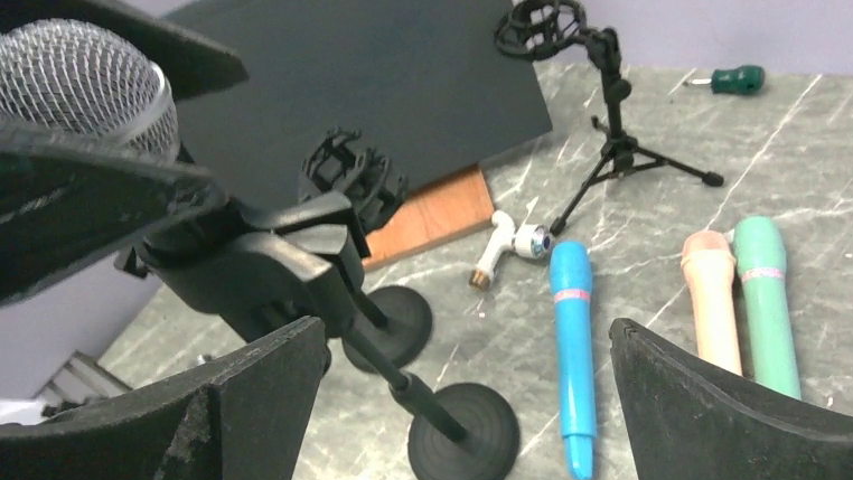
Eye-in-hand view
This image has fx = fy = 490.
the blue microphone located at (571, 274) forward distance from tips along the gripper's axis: 23 centimeters
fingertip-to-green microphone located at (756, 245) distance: 40 centimeters
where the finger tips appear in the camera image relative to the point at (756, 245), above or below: Below
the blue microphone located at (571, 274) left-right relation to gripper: Right
